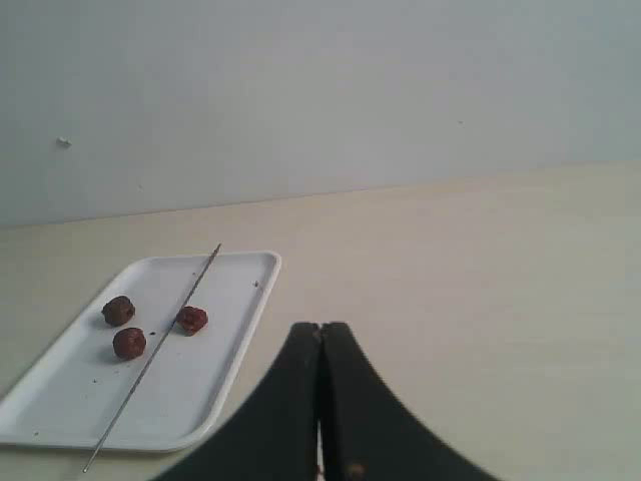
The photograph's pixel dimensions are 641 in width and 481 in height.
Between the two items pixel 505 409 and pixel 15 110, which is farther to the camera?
pixel 15 110

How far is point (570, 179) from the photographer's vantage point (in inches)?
24.47

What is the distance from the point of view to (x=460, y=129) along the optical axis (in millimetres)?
634

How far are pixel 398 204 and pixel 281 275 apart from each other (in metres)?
0.196

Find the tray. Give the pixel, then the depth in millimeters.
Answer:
[235, 346], 437 millimeters

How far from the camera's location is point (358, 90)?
622 mm

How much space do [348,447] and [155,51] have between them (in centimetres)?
64.4

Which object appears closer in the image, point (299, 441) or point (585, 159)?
point (299, 441)

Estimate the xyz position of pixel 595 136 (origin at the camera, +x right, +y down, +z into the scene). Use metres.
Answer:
(0.345, -0.104, 0.621)

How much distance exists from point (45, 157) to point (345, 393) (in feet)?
2.515

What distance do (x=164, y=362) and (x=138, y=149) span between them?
372mm

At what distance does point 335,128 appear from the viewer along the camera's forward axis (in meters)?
0.652

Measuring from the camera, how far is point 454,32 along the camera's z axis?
57.5 centimetres

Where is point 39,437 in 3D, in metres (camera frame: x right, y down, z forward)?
(-0.212, 0.164, 0.377)

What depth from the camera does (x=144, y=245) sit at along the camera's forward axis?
2.162 feet

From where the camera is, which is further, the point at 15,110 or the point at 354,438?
the point at 15,110

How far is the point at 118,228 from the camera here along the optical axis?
28.36 inches

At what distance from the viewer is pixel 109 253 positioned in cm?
65.3
